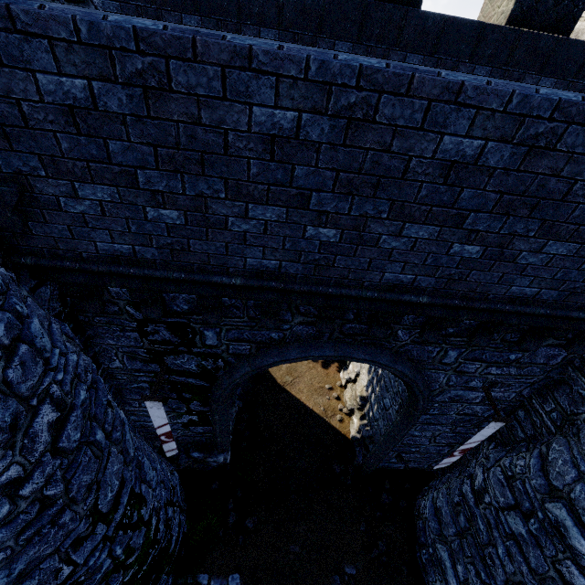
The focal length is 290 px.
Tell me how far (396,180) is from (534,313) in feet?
10.7

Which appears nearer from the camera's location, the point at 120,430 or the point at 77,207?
the point at 77,207

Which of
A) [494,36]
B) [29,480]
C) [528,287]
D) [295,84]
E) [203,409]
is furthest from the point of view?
[203,409]

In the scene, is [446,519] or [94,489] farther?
[446,519]

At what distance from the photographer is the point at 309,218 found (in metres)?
3.46

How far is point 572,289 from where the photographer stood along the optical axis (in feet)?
13.8

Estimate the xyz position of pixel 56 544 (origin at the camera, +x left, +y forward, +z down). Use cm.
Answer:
(301, 372, 320)

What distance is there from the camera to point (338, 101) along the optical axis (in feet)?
8.82

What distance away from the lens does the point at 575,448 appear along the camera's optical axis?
5711 mm

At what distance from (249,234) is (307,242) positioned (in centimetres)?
73

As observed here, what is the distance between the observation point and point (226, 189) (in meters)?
3.23

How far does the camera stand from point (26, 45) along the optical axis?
2.42 meters

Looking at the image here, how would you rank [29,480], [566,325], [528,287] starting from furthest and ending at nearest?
[566,325] → [528,287] → [29,480]

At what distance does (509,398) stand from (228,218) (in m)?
7.94

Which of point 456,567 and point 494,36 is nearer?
point 494,36

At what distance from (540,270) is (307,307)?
132 inches

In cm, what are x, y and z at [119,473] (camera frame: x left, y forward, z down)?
(290, 489, 304)

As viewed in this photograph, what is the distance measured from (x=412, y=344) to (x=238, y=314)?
11.3ft

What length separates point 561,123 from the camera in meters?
2.81

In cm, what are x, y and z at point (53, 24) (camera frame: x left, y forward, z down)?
(191, 234, -214)

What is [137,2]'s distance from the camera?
190 inches

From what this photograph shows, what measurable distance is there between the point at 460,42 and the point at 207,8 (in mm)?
4416

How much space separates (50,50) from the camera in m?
2.44
